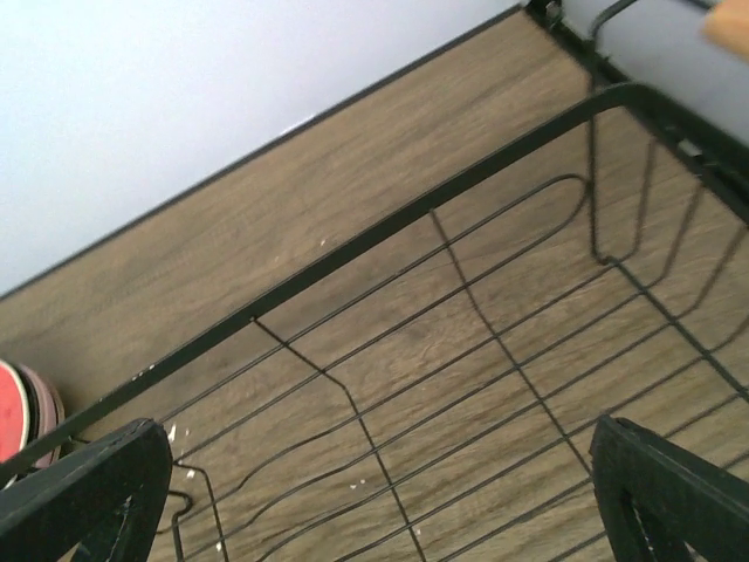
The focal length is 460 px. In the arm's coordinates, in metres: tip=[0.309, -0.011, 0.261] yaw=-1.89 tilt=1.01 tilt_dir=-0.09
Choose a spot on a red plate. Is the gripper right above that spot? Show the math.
Red plate: at (19, 433)
Where the gripper would land: (507, 515)
Gap right in the picture ≈ -0.404 m
Gap up in the picture ≈ 0.062 m
Picture right, in the arm's axes = (cos(yaw), sin(yaw)) = (cos(-1.89), sin(-1.89)) = (-0.314, -0.949)
Picture up, in the arm's axes = (-sin(yaw), cos(yaw)) = (0.949, -0.314)
Move = gap right · picture right + gap up · picture up = -0.404 · (-0.314, -0.949) + 0.062 · (0.949, -0.314) = (0.186, 0.364) m
Target = tip + move = (0.309, -0.011) + (0.186, 0.364) = (0.495, 0.353) m
Distance to move = √(0.186² + 0.364²) = 0.409 m
Lined up (within 0.02 m)? 0.409 ≥ 0.02, so no
